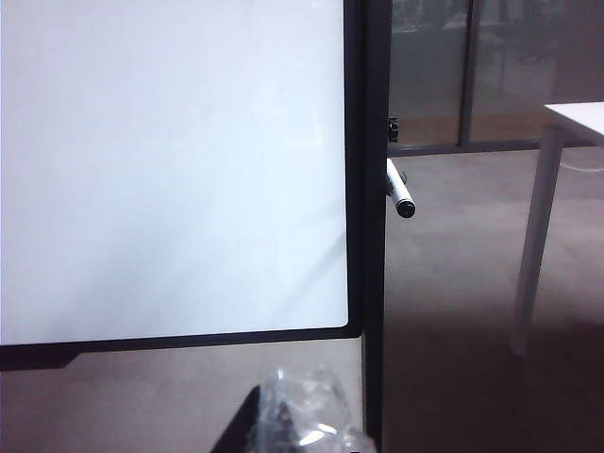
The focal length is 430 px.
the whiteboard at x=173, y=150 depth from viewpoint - 40 centimetres.
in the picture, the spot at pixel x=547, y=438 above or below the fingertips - Below.
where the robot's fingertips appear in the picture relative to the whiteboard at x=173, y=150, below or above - Below.
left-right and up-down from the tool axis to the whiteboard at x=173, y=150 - Left 12 centimetres, down 7 centimetres.
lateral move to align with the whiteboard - Left 12 centimetres.
